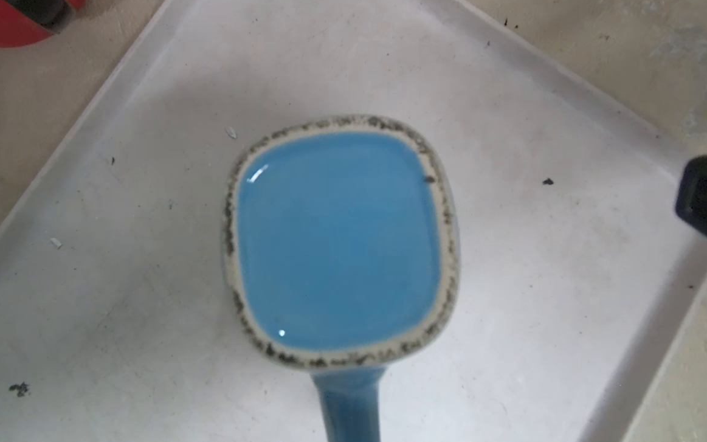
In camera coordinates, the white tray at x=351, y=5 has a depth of 19.8 centimeters.
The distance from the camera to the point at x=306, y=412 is 18.5 centimeters.
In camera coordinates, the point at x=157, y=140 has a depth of 19.2 centimeters.
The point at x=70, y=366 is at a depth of 18.4 centimeters.
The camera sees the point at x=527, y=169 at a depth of 19.5 centimeters.
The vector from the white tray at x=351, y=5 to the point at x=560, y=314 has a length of 17.0 centimeters.
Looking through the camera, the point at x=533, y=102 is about 19.7 centimeters away.
